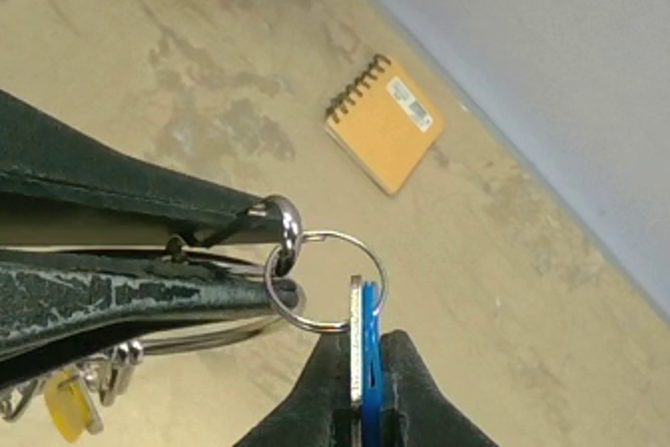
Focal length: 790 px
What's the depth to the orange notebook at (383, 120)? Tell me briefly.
It's 64.2 cm away.
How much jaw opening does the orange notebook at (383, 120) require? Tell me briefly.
Around 8.4 cm across.
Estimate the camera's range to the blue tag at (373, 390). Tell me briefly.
11.0 cm.
